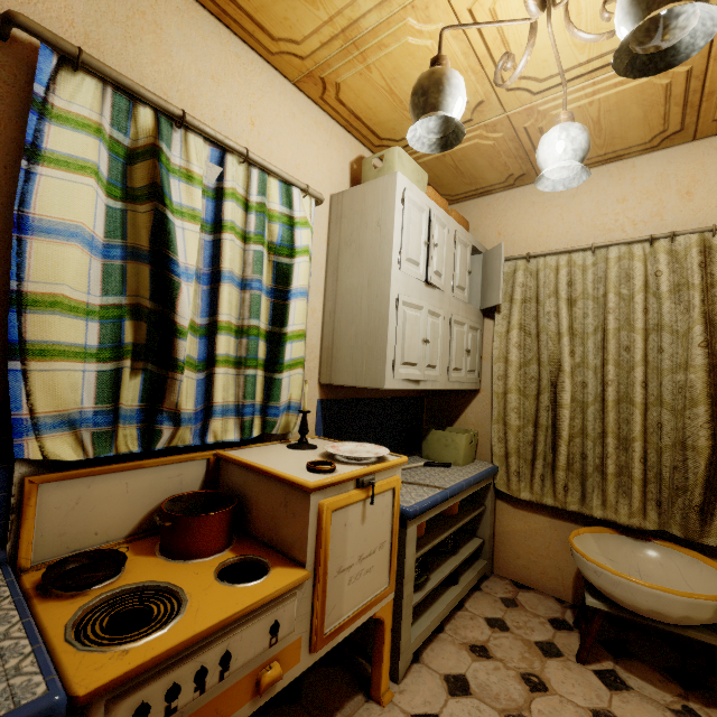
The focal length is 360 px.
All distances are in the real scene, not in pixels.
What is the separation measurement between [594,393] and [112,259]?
2675 millimetres

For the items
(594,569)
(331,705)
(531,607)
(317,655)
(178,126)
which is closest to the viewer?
(317,655)

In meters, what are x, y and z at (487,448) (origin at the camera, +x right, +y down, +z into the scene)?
(1.00, 0.70, 2.76)

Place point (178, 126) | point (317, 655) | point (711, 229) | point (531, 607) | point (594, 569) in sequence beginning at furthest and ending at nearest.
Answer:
point (531, 607) → point (711, 229) → point (594, 569) → point (178, 126) → point (317, 655)

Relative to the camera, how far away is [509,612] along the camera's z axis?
2.23 m

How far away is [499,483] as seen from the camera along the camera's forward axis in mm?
2600

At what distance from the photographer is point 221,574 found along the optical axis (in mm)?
1143

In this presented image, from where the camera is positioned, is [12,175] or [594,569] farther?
[594,569]

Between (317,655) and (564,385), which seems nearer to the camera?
(317,655)

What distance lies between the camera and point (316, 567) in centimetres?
121

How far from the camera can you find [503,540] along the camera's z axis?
265cm

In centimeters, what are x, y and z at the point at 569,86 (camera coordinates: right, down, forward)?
(106, -137, 180)

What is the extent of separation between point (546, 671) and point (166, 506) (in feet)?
6.52

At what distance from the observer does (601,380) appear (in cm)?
225

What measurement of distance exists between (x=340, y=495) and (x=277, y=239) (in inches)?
47.8

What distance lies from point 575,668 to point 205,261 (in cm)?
266

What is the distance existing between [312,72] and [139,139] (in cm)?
101

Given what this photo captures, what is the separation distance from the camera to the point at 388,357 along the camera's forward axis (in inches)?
71.1

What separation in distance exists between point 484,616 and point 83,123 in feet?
9.90

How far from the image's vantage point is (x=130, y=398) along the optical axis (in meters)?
1.30

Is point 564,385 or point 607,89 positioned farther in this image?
point 564,385

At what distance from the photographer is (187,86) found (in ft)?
4.82

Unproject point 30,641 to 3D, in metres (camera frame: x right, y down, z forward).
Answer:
(-0.70, 0.61, 0.77)
